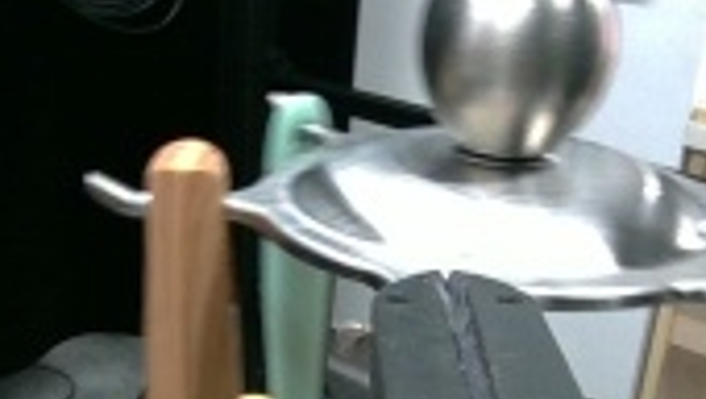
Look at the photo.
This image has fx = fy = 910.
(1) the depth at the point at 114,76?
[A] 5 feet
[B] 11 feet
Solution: A
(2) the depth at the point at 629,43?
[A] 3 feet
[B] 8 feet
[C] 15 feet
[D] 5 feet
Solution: D
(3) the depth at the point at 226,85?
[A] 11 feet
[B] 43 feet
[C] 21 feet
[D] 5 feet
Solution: D
